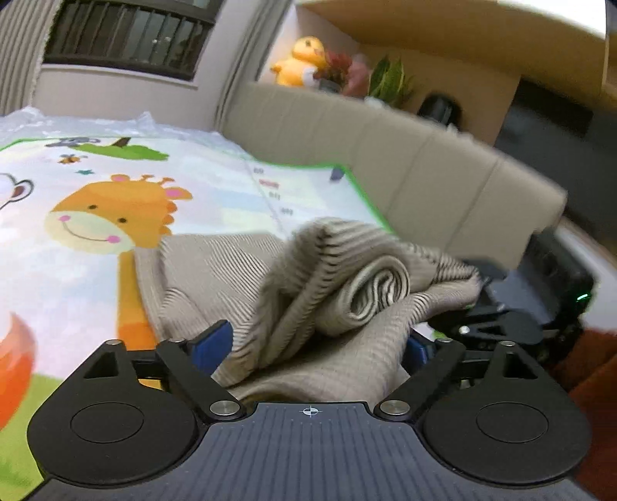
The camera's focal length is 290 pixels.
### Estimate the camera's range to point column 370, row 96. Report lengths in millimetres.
1186 mm, roughly.

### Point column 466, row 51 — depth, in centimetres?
88.8 cm from the camera.

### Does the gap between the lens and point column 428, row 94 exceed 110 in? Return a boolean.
false

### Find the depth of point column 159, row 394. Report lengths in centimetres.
I'd estimate 6.0 cm.

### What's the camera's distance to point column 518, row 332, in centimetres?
About 18.4 cm from the camera.

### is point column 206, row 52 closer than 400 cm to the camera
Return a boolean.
true

